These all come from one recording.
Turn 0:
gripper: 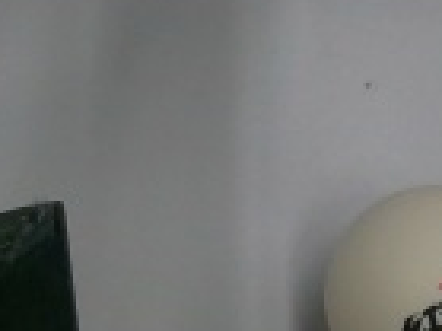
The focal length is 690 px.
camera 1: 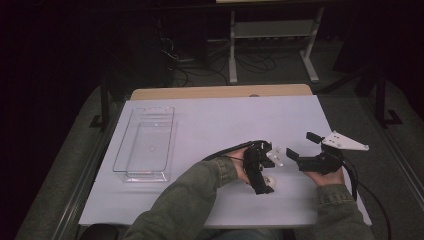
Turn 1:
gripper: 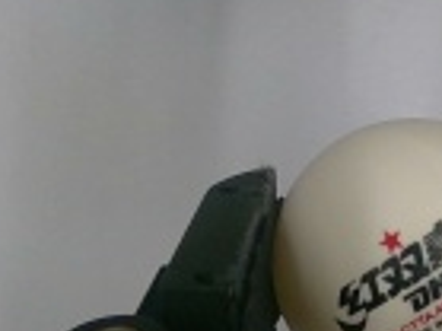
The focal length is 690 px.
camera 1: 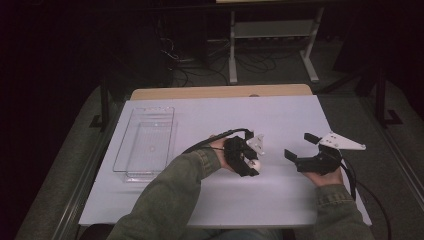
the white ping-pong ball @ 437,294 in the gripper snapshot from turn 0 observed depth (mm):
101
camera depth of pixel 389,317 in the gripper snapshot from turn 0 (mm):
105
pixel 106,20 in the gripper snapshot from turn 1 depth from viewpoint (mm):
221
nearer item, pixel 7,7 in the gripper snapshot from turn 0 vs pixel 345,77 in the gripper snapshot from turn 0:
pixel 345,77 in the gripper snapshot from turn 0
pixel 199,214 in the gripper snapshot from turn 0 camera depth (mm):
155
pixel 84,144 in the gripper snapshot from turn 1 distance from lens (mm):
211
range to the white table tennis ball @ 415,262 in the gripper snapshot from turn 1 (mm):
79
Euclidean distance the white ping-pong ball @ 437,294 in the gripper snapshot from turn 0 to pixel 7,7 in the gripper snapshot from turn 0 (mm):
130
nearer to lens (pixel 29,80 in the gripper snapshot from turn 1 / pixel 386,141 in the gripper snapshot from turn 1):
pixel 386,141 in the gripper snapshot from turn 1
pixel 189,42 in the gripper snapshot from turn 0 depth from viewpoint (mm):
168
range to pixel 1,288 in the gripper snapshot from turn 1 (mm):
204
